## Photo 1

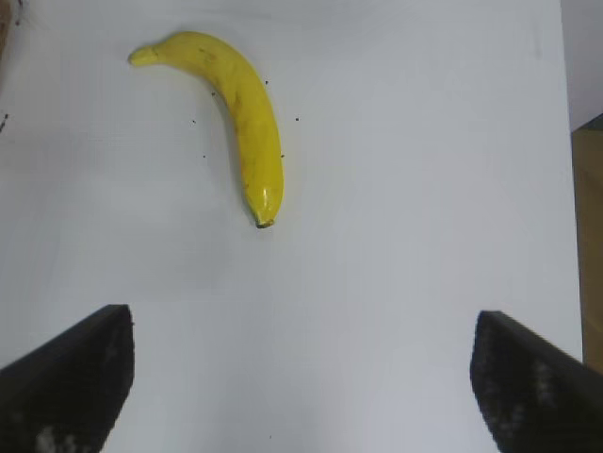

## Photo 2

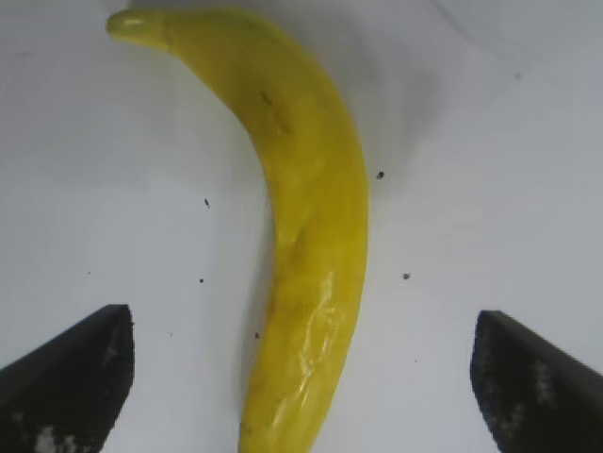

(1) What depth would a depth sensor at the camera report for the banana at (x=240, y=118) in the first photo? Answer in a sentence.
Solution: It's roughly 0.330m from the lens.
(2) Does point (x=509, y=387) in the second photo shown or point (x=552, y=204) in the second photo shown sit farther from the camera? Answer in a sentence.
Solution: Point (x=552, y=204) in the second photo shown is the farther one.
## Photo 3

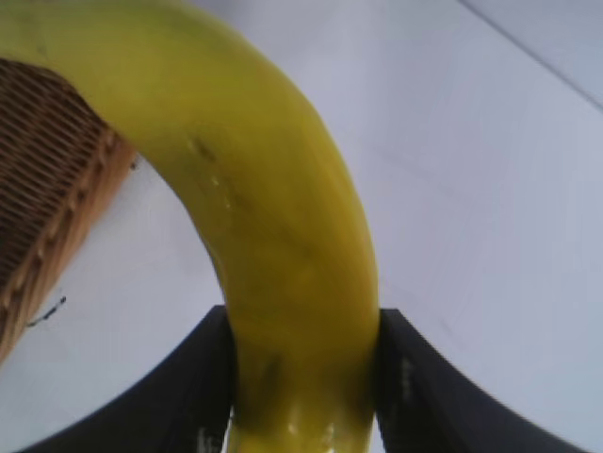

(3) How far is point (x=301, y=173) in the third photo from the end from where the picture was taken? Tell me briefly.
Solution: Estimated at 0.355m.
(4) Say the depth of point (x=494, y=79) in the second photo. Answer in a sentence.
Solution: It's roughly 0.164m from the lens.
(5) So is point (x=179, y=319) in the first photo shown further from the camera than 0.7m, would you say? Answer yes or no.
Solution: no
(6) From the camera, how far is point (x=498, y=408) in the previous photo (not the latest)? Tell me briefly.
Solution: Somewhere near 0.109m.
